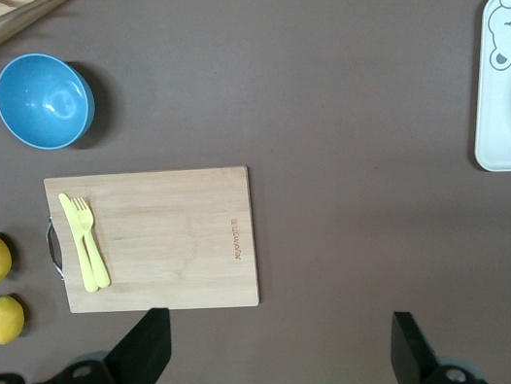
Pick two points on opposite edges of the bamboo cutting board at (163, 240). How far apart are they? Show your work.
Actual size: about 32.7 cm
Edge pixels: (60, 246), (252, 236)
Apparent size = sqrt((252 - 60)^2 + (246 - 236)^2) = 192 px
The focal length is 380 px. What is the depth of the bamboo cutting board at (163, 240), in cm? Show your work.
Distance = focal length * actual size / apparent size = 380 * 32.7 / 192 = 64.7 cm
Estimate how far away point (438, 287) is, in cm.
64.0
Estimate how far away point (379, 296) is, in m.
0.65
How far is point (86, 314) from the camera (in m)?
0.66
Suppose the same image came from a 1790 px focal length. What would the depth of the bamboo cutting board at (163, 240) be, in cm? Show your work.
Distance = focal length * actual size / apparent size = 1790 * 32.7 / 192 = 304.9 cm
